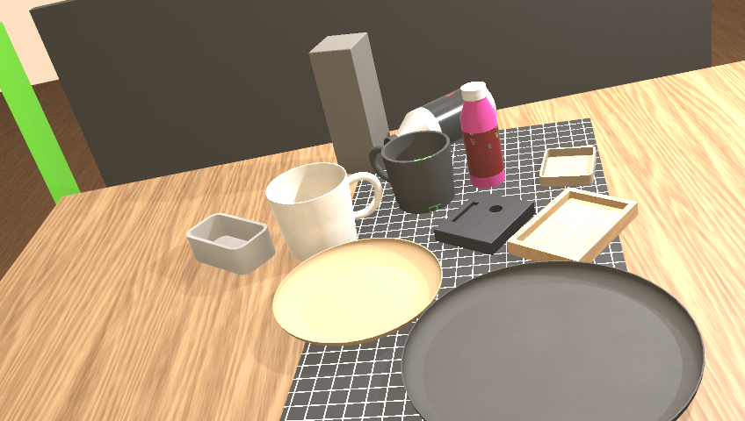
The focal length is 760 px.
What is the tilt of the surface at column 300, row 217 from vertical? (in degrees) 4°
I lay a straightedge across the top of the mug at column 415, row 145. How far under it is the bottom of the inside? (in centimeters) 6.9 cm
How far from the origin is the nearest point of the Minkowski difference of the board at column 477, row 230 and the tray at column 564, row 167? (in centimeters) 5.7 cm
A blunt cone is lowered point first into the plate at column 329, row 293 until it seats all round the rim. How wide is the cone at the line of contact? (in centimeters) 17.9 cm
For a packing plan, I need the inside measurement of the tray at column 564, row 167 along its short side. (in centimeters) 5.8 cm
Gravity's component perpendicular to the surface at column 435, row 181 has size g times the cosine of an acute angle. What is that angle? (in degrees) 85°
